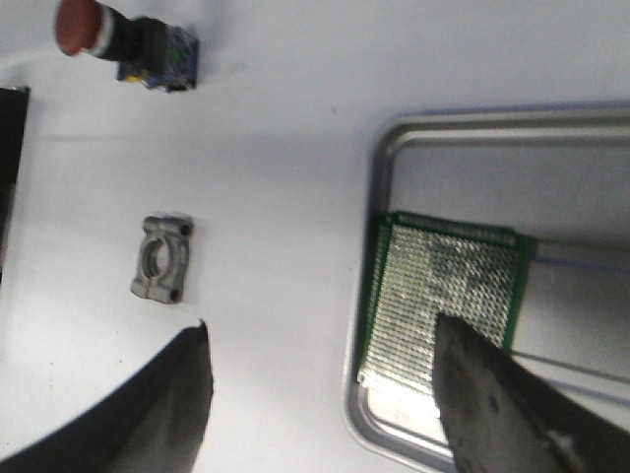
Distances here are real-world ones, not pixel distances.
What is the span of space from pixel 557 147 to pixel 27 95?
1.534ft

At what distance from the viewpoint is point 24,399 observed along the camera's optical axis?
1.349 feet

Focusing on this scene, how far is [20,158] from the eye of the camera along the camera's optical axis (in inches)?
18.34

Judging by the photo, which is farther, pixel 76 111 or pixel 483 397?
pixel 76 111

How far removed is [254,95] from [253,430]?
18.8 centimetres

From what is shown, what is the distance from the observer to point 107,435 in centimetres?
7.2

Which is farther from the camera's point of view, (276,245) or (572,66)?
(276,245)

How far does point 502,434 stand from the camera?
7.9 cm

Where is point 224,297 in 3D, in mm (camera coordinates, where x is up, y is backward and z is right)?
(-42, -286, -51)

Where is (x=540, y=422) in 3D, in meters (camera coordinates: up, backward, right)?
(-0.029, -0.071, 0.033)

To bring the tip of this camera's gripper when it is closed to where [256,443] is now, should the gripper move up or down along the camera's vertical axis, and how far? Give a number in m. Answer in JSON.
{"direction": "down", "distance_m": 0.085}

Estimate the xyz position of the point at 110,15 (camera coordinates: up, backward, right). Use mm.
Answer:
(115, -267, -110)

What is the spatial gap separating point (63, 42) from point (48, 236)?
0.203 m

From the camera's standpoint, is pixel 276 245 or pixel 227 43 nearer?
pixel 276 245

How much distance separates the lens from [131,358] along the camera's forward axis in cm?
33.2

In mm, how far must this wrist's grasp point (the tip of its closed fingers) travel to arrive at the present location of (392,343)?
107

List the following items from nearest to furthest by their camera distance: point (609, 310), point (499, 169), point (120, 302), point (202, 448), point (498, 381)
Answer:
1. point (498, 381)
2. point (609, 310)
3. point (499, 169)
4. point (202, 448)
5. point (120, 302)

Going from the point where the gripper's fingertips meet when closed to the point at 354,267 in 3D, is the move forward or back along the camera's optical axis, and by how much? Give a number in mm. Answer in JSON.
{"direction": "forward", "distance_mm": 112}

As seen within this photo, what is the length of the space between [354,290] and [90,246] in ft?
0.802

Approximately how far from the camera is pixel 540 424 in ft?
0.233

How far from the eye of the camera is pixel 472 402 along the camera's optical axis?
9.1 cm

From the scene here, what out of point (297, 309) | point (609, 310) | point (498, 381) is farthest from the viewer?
point (297, 309)

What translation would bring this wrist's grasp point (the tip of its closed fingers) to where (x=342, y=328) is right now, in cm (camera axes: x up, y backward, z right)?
(-1.8, -12.0, 1.2)

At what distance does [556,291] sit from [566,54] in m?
0.090

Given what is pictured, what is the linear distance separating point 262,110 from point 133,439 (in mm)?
231

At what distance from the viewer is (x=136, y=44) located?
28.4 cm

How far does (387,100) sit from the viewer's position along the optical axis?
0.765 feet
